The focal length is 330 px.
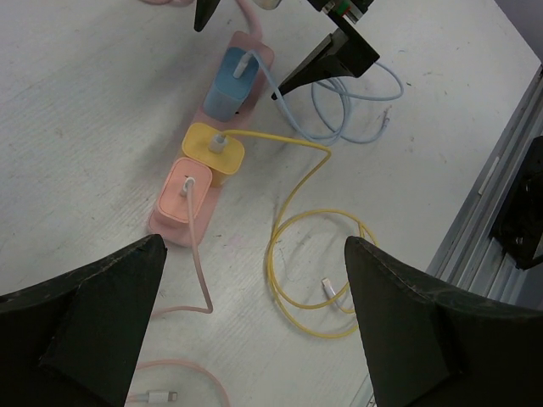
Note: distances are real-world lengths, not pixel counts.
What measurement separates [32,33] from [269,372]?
1.124ft

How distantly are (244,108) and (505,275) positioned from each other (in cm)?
38.7

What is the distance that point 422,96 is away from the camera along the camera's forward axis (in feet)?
1.379

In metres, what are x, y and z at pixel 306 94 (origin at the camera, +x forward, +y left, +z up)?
(0.355, -0.044, 0.120)

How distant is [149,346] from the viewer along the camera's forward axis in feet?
0.843

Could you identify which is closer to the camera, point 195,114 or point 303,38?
point 195,114

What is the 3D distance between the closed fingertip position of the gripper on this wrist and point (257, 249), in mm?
156

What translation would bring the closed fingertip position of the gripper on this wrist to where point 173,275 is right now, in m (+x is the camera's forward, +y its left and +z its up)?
(0.123, 0.070, -0.040)

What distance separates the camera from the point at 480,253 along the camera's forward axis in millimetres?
411

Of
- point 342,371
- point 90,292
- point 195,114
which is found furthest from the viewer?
point 342,371

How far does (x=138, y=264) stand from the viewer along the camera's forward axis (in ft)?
0.406

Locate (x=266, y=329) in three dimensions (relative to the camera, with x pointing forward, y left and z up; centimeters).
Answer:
(29.3, -0.1, -10.8)

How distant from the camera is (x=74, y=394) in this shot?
0.084m

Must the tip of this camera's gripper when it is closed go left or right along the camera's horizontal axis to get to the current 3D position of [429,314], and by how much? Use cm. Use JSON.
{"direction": "right", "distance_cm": 4.2}

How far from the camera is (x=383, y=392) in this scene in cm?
10.2

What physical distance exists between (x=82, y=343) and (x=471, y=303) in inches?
3.77

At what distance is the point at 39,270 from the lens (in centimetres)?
23.9

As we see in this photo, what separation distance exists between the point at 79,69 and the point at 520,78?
604 millimetres

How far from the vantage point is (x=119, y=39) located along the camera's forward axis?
0.291m

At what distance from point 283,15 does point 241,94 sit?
0.174 meters

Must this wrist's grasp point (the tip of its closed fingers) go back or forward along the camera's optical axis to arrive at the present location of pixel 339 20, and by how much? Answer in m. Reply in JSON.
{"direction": "forward", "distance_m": 0.031}

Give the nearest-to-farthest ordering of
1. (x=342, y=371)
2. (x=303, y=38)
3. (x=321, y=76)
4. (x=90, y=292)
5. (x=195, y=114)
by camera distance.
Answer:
(x=90, y=292)
(x=321, y=76)
(x=195, y=114)
(x=342, y=371)
(x=303, y=38)

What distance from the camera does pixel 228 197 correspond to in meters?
0.302

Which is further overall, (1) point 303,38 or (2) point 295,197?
(1) point 303,38

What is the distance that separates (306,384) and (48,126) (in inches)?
12.06

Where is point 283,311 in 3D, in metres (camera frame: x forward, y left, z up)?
(0.300, -0.017, -0.094)

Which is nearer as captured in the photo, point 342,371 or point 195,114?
point 195,114
